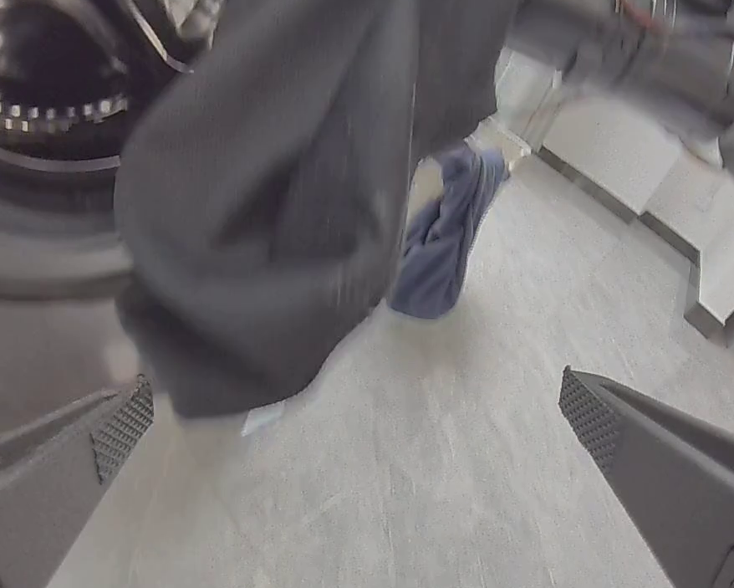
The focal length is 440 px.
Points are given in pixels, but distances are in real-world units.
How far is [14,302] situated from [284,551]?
0.396 meters

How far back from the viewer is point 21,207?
24.9 cm

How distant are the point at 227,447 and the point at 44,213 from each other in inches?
15.27

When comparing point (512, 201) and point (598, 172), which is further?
point (598, 172)

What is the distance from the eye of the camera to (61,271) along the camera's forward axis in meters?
0.313

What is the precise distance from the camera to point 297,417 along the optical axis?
0.632 metres

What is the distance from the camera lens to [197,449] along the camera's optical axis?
21.06 inches

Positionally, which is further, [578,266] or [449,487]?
[578,266]

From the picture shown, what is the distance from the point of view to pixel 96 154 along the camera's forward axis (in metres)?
0.325

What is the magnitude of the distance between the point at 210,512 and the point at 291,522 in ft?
0.317

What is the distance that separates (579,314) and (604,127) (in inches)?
54.00

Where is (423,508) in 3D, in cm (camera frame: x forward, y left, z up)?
(60.5, -7.8, -30.4)

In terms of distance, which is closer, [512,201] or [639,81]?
[639,81]

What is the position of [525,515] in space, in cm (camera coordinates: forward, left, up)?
(65.2, -24.1, -35.3)

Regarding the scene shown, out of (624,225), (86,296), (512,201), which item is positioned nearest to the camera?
(86,296)

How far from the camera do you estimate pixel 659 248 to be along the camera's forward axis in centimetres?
200.2

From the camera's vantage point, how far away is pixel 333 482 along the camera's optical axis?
0.584 meters

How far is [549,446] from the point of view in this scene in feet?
2.591

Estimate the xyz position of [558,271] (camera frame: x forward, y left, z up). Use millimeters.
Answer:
(1356, -615, 51)

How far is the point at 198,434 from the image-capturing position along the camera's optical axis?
548 millimetres

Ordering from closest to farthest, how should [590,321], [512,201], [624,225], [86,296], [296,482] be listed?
1. [86,296]
2. [296,482]
3. [590,321]
4. [512,201]
5. [624,225]

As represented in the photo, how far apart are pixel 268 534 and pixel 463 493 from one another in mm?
292

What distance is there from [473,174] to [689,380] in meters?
1.110
